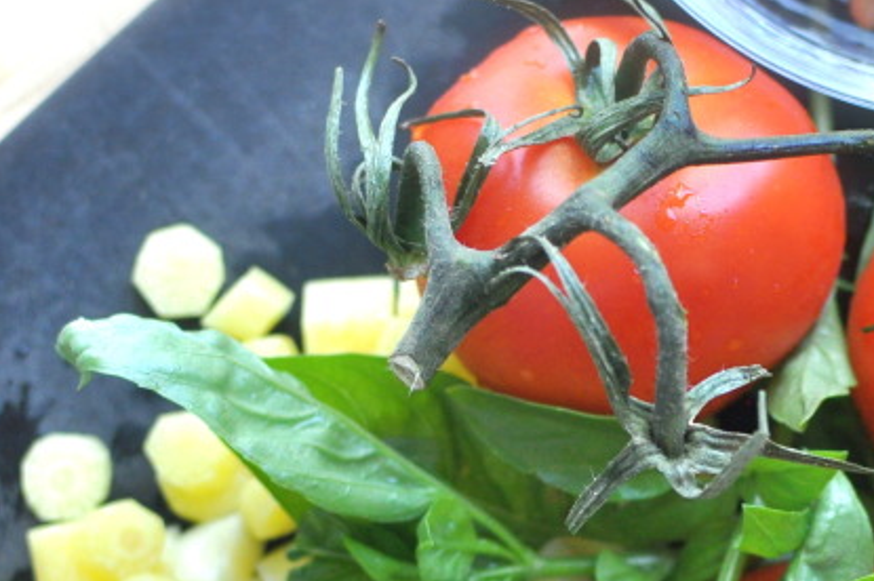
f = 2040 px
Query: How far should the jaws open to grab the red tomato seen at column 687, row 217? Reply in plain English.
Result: 7.2cm
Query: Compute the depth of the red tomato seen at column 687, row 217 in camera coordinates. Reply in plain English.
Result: It's 32.5cm away.
